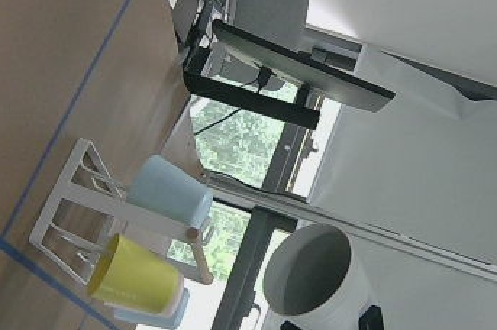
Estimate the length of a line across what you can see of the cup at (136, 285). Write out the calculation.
Physical size ≈ 6.4 cm
Opposite edges: (127, 307), (150, 253)
Size in the image = sqrt((150 - 127)^2 + (307 - 253)^2) = 59 px
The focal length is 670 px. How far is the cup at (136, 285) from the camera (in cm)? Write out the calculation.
Distance from the camera = focal length * physical size / size in the image = 670 * 6.4 / 59 = 72.7 cm
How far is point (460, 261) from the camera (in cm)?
148.5
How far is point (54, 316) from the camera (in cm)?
89.6
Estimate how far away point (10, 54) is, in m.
0.577
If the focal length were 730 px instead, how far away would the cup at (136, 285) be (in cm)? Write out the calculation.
Distance from the camera = focal length * physical size / size in the image = 730 * 6.4 / 59 = 79.2 cm
